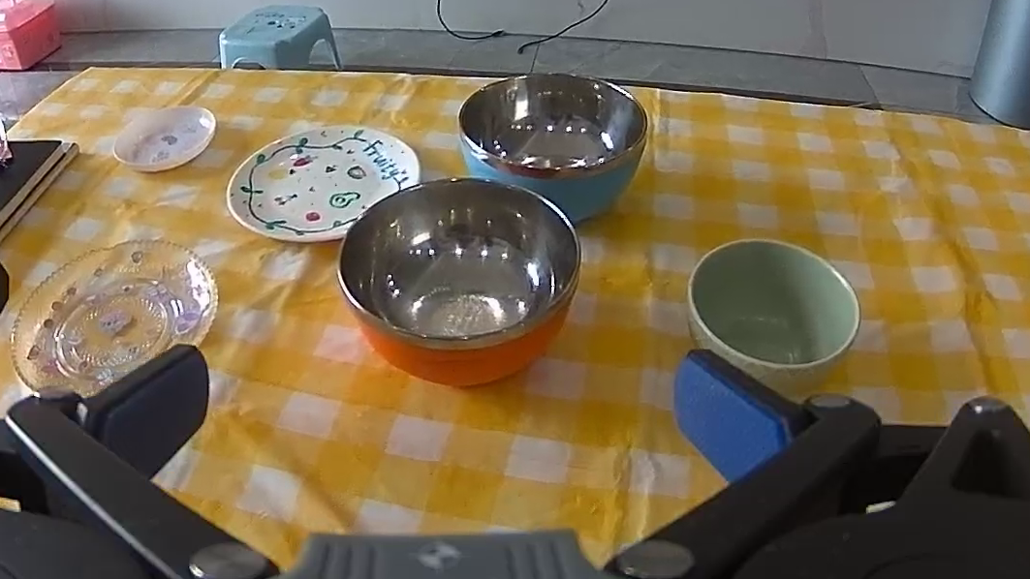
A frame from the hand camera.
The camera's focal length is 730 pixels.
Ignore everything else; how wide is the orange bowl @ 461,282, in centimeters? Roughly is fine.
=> Approximately 13 cm.
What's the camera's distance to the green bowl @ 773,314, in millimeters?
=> Approximately 388 mm.
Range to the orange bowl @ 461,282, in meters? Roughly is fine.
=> Approximately 0.41 m.
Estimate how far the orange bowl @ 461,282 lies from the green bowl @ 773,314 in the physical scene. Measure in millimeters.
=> Approximately 184 mm.
